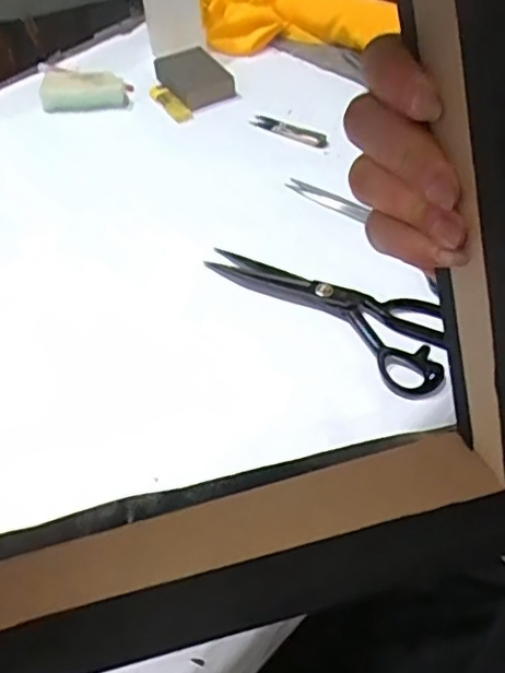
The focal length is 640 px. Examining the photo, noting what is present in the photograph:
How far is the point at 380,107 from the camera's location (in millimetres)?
242

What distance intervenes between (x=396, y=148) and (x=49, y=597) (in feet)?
0.769

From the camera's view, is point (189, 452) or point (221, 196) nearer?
point (189, 452)

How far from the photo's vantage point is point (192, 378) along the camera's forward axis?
0.627m

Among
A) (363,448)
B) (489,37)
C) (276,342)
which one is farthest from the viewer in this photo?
(276,342)

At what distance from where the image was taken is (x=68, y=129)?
2.679 feet

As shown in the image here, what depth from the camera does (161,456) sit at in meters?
0.612

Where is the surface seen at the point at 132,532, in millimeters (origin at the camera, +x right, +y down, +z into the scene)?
(-57, 94, 308)

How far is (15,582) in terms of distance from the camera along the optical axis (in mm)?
296

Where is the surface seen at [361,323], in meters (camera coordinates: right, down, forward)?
(0.095, -0.011, 0.563)

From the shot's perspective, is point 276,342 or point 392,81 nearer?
point 392,81

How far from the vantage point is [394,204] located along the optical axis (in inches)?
9.91

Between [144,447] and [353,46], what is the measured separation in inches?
23.32

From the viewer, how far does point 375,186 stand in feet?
0.837

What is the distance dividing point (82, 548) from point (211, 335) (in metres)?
0.344

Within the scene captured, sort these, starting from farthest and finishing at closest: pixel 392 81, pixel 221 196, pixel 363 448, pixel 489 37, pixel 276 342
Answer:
1. pixel 221 196
2. pixel 276 342
3. pixel 363 448
4. pixel 392 81
5. pixel 489 37

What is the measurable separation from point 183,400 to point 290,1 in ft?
1.914

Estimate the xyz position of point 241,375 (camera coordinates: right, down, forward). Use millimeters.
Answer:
(-11, 37, 612)

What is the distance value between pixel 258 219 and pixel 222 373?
0.220 meters

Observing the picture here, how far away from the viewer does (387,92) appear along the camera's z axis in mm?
237

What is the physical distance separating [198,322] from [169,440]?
11.7 centimetres

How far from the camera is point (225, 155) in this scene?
77.6 centimetres

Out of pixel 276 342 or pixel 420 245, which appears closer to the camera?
pixel 420 245
